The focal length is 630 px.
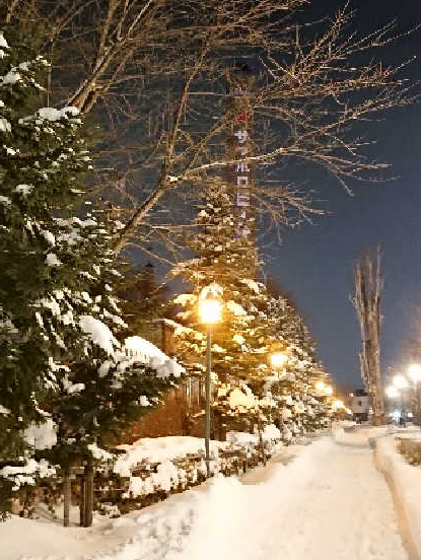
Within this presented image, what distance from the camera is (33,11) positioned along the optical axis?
919cm

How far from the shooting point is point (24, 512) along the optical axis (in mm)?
8290

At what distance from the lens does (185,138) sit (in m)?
11.2

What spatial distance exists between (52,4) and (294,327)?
3717cm

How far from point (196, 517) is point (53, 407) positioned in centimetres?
250

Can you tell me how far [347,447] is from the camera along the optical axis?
37.1 metres

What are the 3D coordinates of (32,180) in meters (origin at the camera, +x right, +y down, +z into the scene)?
(-1.72, -0.97, 5.96)

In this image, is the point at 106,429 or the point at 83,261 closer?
the point at 83,261

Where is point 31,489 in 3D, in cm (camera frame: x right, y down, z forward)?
(-230, 269, 810)

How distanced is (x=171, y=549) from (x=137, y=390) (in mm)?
2082

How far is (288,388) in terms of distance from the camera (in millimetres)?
33696

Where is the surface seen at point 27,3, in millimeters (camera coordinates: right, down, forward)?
(-2859, -4330, 9480)

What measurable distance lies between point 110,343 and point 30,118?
3.12 m

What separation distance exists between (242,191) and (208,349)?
3709 millimetres

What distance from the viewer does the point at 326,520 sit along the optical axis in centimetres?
1182

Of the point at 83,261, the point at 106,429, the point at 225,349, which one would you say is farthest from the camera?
the point at 225,349

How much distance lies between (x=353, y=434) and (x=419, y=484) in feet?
156

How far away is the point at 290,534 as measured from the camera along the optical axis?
10565mm

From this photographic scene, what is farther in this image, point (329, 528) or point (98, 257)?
point (329, 528)

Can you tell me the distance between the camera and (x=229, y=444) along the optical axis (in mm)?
18695

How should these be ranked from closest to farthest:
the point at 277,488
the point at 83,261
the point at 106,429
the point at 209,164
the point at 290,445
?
the point at 83,261 < the point at 106,429 < the point at 209,164 < the point at 277,488 < the point at 290,445

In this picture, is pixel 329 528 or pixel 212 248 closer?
pixel 329 528

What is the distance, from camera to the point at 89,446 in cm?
855
